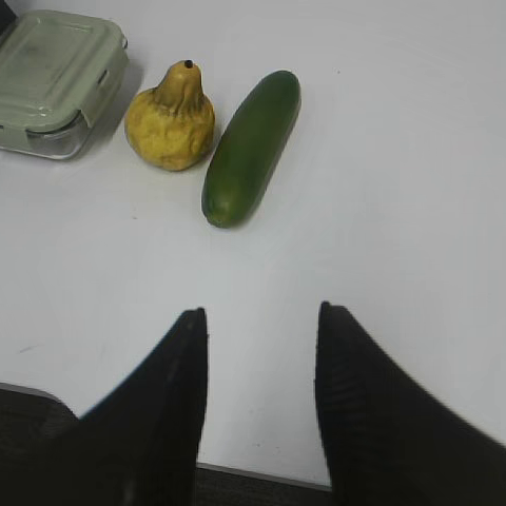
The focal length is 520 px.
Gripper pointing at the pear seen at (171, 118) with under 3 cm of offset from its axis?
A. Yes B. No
B
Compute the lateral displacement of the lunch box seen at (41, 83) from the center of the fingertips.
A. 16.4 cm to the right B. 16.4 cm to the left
B
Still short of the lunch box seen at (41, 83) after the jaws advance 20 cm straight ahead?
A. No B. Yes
B
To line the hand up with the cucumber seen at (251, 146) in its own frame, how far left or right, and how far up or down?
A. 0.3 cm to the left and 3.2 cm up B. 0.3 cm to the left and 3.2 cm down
B
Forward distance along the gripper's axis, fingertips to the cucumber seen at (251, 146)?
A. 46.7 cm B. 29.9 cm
B
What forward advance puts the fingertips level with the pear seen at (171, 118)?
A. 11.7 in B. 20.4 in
A
